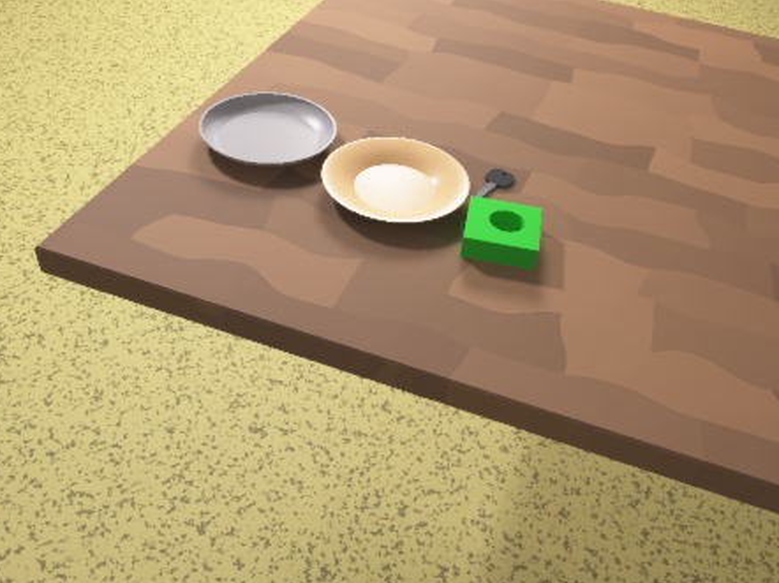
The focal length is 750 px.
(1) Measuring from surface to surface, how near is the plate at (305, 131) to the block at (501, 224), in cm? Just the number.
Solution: 15.5
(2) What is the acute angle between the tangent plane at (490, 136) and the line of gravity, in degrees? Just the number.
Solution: 90
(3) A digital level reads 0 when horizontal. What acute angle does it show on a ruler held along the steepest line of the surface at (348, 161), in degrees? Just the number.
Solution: 22
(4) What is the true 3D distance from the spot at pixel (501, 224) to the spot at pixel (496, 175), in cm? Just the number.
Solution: 9.0
